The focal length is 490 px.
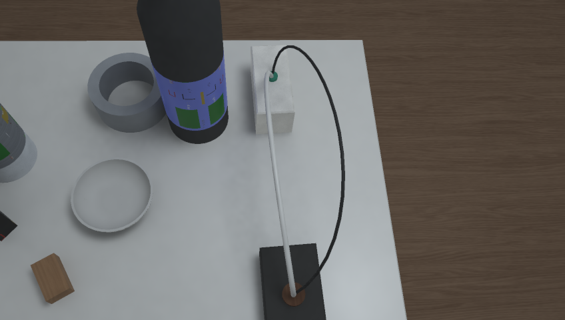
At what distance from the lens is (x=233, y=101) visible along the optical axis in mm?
743

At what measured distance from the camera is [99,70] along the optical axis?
2.281ft

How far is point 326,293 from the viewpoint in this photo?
62.6cm

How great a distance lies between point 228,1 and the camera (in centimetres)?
201.3

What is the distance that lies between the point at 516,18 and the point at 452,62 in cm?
40.3

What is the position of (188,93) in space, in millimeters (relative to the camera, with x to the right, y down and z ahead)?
(-113, -81, 588)

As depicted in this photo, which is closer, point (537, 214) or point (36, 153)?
point (36, 153)

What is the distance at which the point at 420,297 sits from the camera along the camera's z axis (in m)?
1.532

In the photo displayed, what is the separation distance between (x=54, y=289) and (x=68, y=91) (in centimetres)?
30.0

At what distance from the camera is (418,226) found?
1634 millimetres

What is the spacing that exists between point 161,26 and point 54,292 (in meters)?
0.345

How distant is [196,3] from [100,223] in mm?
322

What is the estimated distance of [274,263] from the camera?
23.76 inches

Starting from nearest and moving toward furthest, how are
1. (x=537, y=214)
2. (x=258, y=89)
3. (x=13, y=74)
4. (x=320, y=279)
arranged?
(x=320, y=279) < (x=258, y=89) < (x=13, y=74) < (x=537, y=214)

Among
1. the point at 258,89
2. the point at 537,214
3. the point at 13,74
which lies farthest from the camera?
the point at 537,214

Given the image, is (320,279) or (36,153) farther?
(36,153)

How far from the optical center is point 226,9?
1992mm

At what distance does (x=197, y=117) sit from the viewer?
0.640 meters

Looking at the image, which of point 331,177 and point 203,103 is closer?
point 203,103

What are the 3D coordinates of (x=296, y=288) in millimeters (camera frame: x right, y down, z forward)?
(17, 155, 587)

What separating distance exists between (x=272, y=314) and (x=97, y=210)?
27.3 centimetres

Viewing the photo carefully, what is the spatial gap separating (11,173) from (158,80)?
245 mm

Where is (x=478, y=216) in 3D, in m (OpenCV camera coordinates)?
(0.672, 0.193, 1.664)
